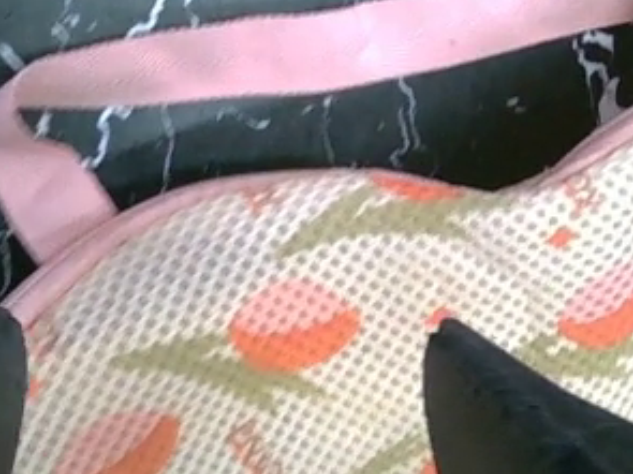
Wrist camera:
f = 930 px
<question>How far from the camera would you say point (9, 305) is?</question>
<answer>184 mm</answer>
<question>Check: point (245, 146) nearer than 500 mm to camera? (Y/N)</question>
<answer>Y</answer>
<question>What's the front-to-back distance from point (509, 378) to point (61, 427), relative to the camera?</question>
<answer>73 mm</answer>
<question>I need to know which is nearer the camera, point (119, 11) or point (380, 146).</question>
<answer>point (119, 11)</answer>
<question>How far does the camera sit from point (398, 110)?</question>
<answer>241 mm</answer>
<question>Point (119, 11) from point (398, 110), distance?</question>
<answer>76 mm</answer>
